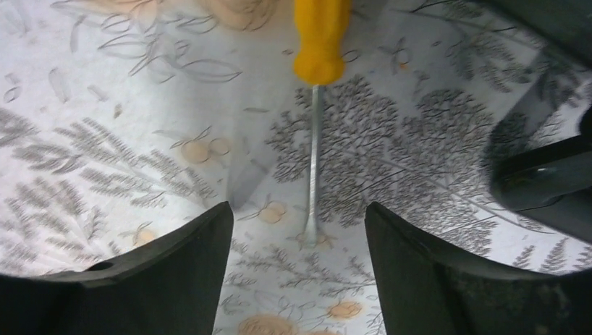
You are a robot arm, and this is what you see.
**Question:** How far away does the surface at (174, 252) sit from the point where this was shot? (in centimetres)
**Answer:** 8.5 centimetres

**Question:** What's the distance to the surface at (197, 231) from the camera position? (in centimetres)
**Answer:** 10.3 centimetres

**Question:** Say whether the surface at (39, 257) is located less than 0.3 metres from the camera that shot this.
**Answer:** yes

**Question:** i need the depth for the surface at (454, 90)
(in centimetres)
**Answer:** 12.4 centimetres

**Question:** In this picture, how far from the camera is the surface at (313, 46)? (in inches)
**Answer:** 4.0 inches

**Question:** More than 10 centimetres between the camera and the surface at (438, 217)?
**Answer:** yes

